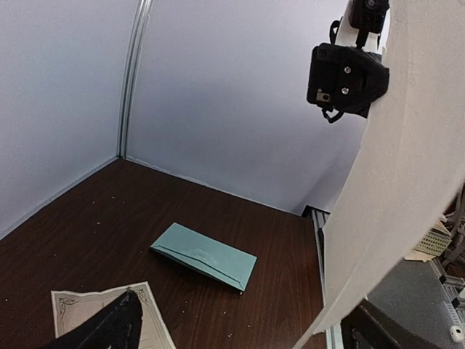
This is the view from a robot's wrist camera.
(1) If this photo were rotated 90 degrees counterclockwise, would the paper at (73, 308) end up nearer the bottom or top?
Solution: Bottom
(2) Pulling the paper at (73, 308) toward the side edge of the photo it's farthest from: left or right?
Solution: Right
